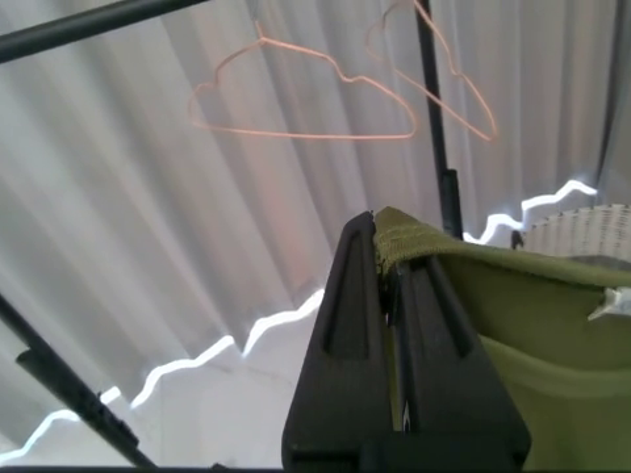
What's the z-distance of pixel (598,58) from the camera (m)?

The depth is 1.44 meters.

What is the distance between the camera and pixel (564,217) (m)?

Estimated at 0.98 meters.

how far pixel (598,58) from pixel (572,184)
[m]

The distance is about 0.52 meters.

Distance between pixel (33,396) and pixel (564,217) please
[m]

Close to 1.70 meters.

Which of pixel (476,137) and pixel (572,184) is the camera farther from?

Pixel (572,184) is further away.

How much distance separates the camera from pixel (203,411) (m)?

The depth is 1.40 meters.

